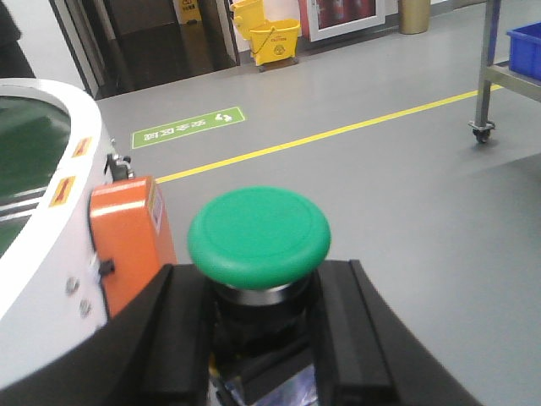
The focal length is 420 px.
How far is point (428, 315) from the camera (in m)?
1.30
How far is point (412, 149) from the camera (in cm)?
210.7
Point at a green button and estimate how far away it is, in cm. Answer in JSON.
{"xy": [259, 237], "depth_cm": 10.7}
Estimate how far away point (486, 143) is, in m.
2.03
